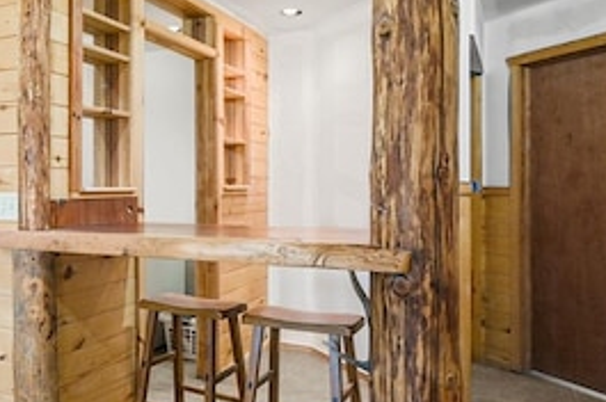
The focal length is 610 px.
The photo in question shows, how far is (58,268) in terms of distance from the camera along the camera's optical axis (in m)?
2.31

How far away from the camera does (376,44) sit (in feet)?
5.72

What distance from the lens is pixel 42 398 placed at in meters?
2.20

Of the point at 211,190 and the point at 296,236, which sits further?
the point at 211,190

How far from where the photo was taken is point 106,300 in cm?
266

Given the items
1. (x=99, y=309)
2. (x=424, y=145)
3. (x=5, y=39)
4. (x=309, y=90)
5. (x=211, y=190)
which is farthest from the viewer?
(x=309, y=90)

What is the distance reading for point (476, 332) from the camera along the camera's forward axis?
14.7 ft

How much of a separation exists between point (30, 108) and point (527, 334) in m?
3.45

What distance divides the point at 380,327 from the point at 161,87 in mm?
3526

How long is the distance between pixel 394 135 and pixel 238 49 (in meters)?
2.74

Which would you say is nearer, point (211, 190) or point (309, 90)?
point (211, 190)

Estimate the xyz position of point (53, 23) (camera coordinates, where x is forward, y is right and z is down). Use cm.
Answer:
(224, -99, -70)

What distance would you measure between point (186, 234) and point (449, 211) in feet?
2.69

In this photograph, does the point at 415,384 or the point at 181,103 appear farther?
the point at 181,103

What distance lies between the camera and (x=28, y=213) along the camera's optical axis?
2.17 m

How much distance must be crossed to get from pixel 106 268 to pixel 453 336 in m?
1.56

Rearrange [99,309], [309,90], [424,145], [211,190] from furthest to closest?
[309,90], [211,190], [99,309], [424,145]

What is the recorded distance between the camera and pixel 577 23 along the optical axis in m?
3.94

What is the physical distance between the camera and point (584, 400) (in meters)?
3.83

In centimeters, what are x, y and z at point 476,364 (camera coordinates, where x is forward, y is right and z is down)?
(446, 112, 110)

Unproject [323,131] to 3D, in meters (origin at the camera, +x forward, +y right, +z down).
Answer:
(4.44, 0.11, -0.51)

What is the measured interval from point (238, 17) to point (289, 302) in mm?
2050

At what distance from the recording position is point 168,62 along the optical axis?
471 centimetres
